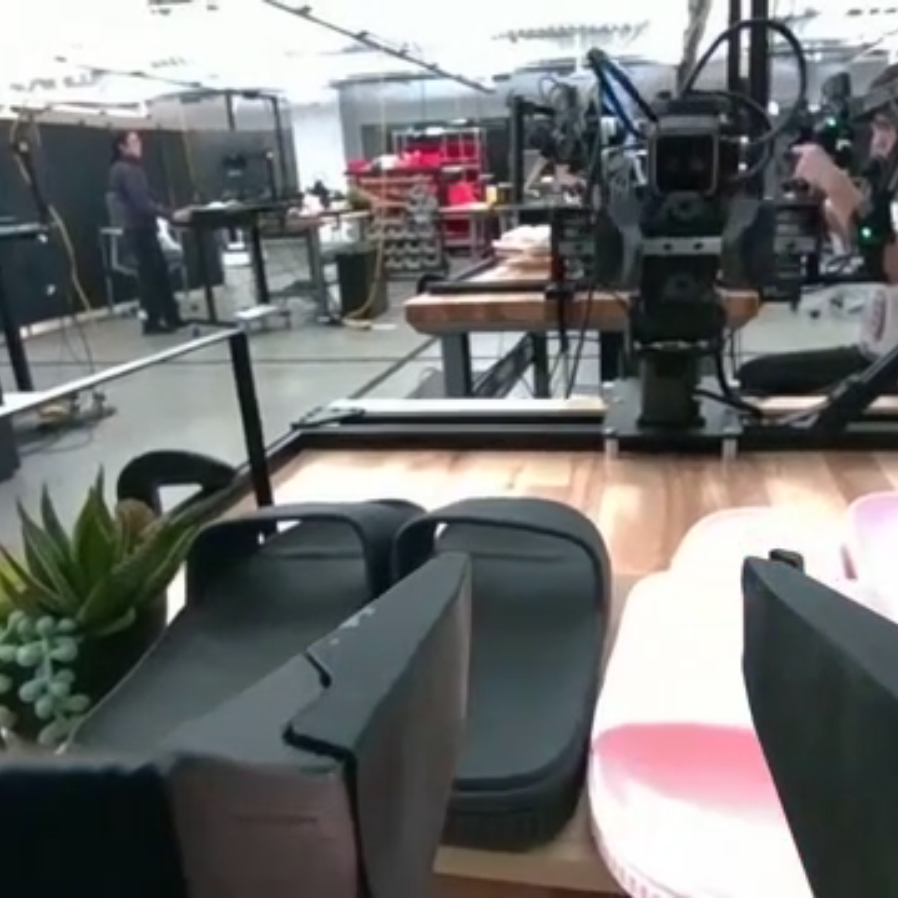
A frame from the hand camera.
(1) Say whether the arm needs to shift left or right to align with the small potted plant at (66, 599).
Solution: Left
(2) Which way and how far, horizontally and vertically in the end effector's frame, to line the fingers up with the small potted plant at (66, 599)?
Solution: Left 229 mm, down 131 mm
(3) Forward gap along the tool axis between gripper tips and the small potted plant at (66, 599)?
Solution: Roughly 224 mm
